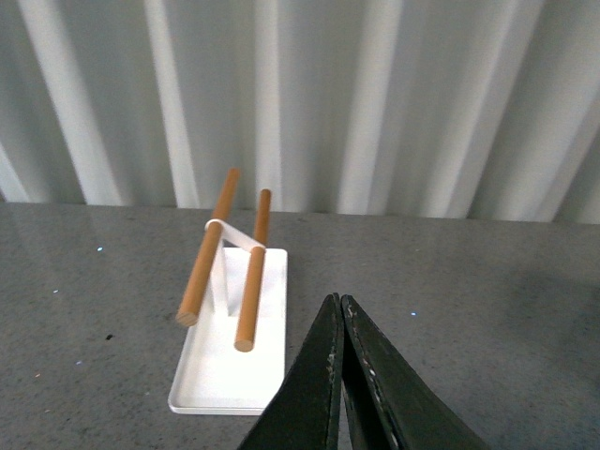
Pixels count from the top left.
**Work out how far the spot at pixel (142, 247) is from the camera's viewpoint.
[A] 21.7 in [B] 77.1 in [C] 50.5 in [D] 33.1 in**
A

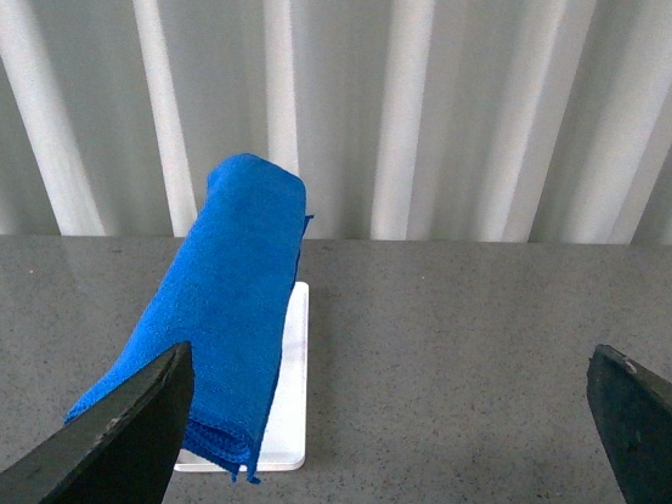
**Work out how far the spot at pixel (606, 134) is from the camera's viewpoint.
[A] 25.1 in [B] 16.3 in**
A

